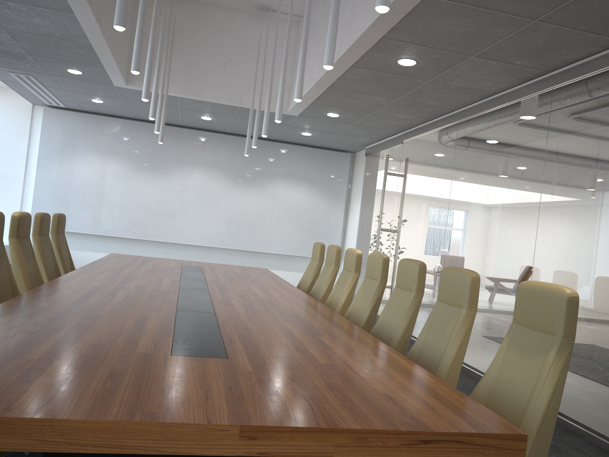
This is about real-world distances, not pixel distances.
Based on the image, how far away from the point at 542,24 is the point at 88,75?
635cm

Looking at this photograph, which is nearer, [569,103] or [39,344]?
[39,344]

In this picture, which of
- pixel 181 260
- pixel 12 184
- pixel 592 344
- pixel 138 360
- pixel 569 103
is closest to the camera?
pixel 138 360

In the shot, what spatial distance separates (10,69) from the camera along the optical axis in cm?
816

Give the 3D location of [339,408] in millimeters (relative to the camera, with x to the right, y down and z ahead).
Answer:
(131, 664, 1947)

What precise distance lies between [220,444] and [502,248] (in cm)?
519

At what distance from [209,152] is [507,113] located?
6846mm

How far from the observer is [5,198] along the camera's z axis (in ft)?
35.4

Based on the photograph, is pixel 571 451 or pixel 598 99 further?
pixel 598 99

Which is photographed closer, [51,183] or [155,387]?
[155,387]

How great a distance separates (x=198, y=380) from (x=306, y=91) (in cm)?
597

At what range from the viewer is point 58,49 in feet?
22.4

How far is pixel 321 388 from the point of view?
85.3 inches

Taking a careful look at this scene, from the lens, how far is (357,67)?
20.2ft

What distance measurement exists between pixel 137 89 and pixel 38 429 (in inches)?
304

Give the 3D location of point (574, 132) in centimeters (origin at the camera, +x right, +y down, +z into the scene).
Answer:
(266, -95, 520)

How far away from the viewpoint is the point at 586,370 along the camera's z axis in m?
4.70

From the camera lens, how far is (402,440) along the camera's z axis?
5.89ft

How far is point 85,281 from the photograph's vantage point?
4506mm

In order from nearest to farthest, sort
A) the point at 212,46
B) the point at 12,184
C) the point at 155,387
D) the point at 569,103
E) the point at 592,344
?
1. the point at 155,387
2. the point at 592,344
3. the point at 569,103
4. the point at 212,46
5. the point at 12,184

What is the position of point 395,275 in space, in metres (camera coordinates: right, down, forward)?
(1.58, 0.81, 9.11)

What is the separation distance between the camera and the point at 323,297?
21.2ft

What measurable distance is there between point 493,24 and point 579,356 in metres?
3.06
